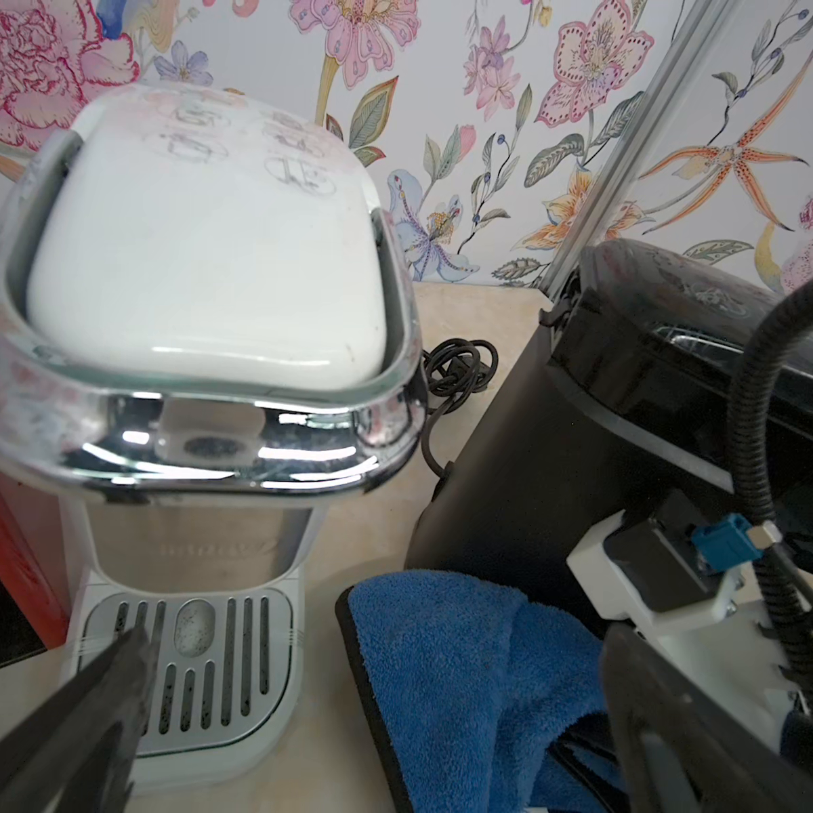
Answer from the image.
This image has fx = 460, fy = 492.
Input: I want to know the distance between the gripper fingertips and the cloth near (454, 660). Tell me briefly.
Output: 140 mm.
